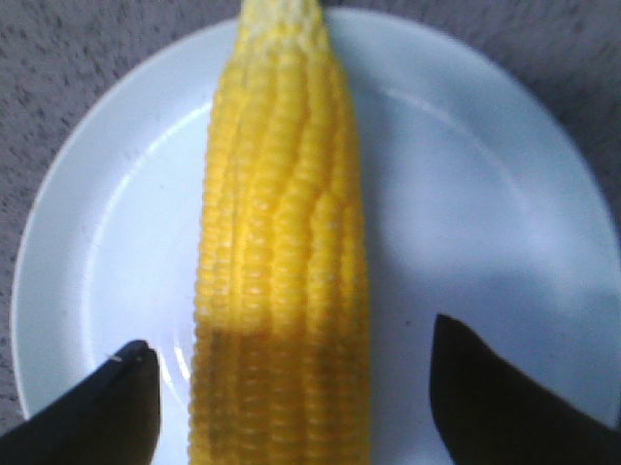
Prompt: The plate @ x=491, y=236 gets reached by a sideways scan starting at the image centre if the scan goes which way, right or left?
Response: right

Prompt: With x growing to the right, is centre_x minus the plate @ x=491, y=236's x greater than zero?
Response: no

